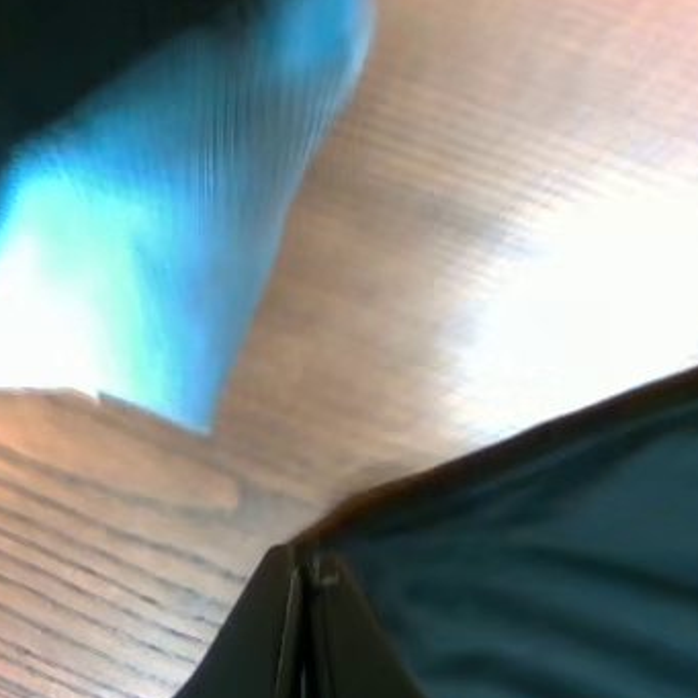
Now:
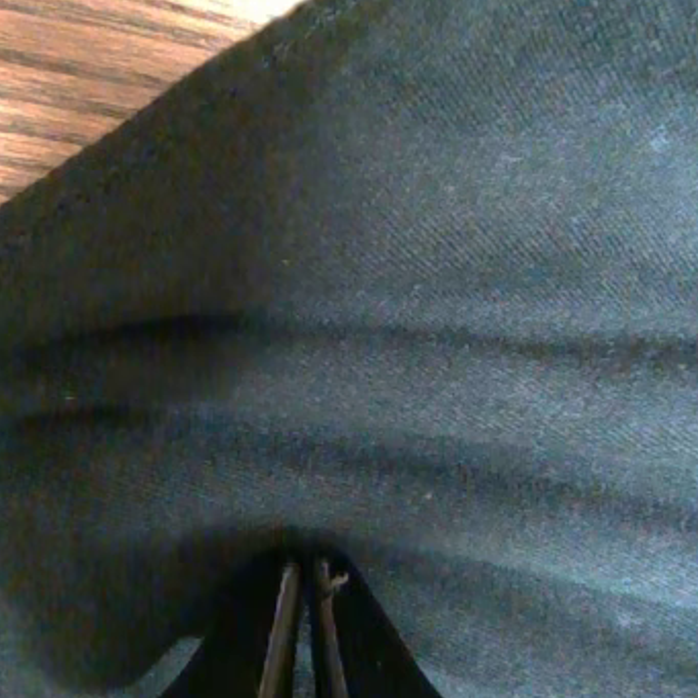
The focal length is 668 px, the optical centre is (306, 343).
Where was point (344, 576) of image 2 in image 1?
on the gripper
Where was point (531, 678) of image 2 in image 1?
out of view
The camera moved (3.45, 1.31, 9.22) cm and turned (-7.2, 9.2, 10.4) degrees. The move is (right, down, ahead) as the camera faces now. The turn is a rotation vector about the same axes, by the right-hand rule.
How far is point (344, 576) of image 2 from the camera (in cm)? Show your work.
Same point in image 1: it moves with the camera, so can't triangulate
Depth ≈ 8.2 cm
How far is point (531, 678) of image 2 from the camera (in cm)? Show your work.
Same point in image 1: out of view, so can't triangulate
Depth ≈ 10.7 cm
